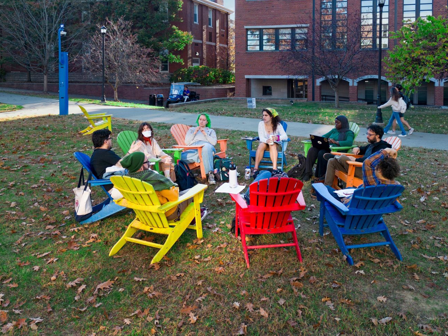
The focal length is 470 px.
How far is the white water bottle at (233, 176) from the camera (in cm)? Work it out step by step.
Opposite edges: (231, 161), (233, 187)
Physical size ≈ 35.9 cm
Apparent size = sqrt((233 - 231)^2 + (187 - 161)^2) = 26 px
Distance from the camera = focal length * physical size / apparent size = 470 * 35.9 / 26 = 649.0 cm
